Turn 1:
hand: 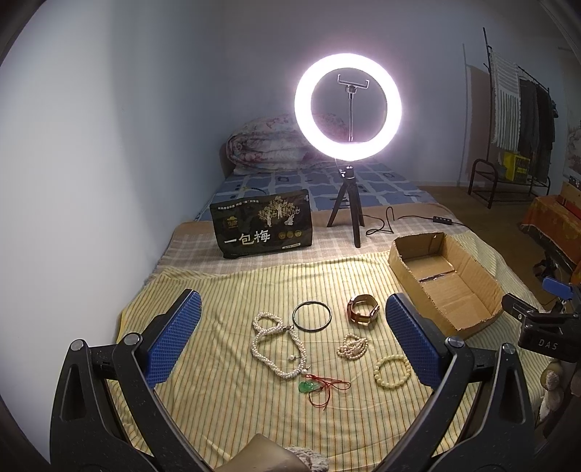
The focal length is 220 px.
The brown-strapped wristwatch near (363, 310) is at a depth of 14.9 inches.
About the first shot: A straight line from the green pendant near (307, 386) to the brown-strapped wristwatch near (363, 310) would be 6.9 inches long.
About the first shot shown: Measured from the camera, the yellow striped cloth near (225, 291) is 17.5 inches away.
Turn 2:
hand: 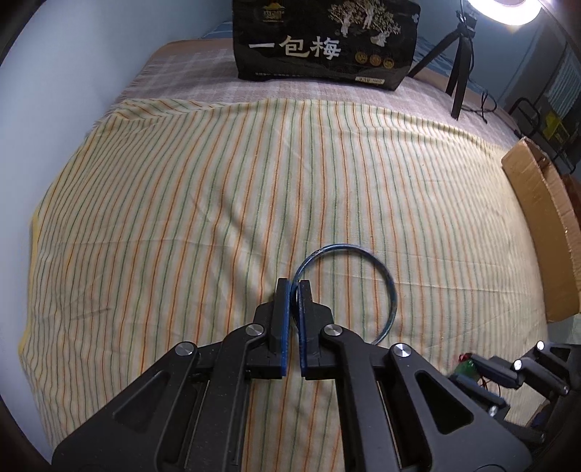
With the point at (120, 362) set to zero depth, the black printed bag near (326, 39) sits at 4.0 inches.
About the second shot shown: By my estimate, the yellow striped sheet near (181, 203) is 5.8 inches from the camera.
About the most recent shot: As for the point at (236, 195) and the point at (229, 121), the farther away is the point at (229, 121).
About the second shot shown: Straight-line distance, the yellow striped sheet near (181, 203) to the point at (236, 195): 1.6 inches.
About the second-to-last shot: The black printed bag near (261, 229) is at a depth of 21.2 inches.
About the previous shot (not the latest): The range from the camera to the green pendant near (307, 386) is 10.4 inches.
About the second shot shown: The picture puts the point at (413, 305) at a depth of 5.2 inches.
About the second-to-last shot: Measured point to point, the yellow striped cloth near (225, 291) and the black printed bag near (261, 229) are 6.9 inches apart.
